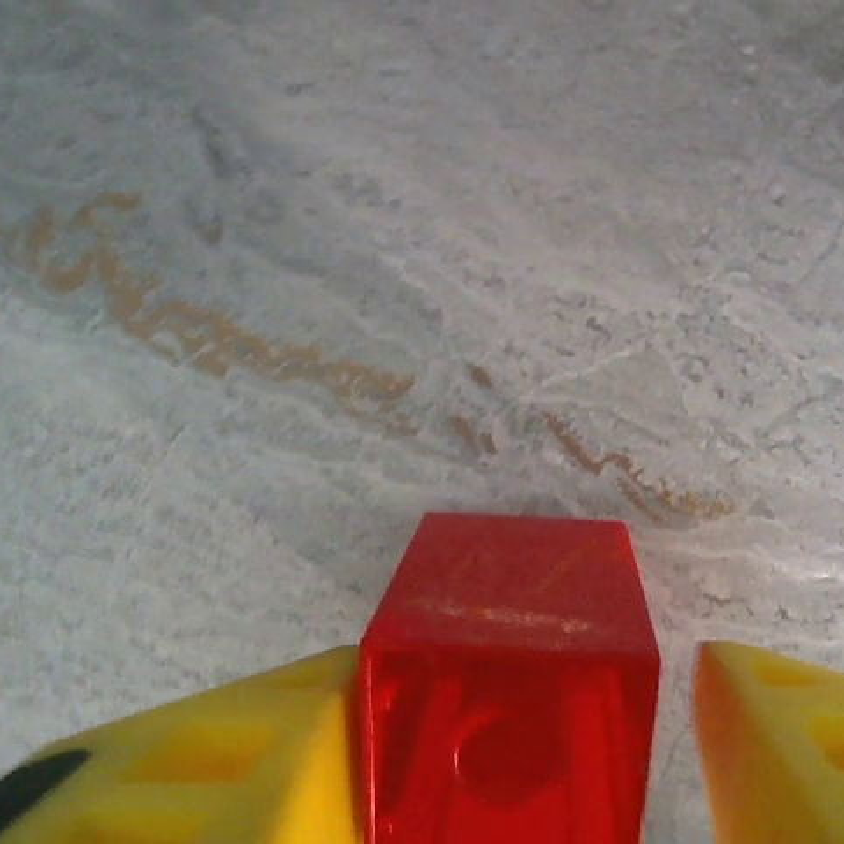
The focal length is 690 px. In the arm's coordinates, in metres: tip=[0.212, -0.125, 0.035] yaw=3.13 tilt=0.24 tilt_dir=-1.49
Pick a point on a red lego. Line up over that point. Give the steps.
Red lego: pixel (510, 598)
Spot straight below the gripper: (537, 682)
Offset right in the picture ~ -0.003 m
Offset up in the picture ~ 0.016 m
Picture right, in the arm's axes = (cos(yaw), sin(yaw)) = (cos(3.13), sin(3.13)) = (-1.000, 0.012)
Picture up, in the arm's axes = (-sin(yaw), cos(yaw)) = (-0.012, -1.000)
Move = offset right * picture right + offset up * picture up = -0.003 * (-1.000, 0.012) + 0.016 * (-0.012, -1.000) = (0.003, -0.016) m
Goal = tip + move = (0.212, -0.125) + (0.003, -0.016) = (0.215, -0.141) m
Length of the move = sqrt(0.003**2 + (-0.016)**2) = 0.016 m
Lined up to begin with (within 0.02 m)? 0.016 < 0.02, so yes
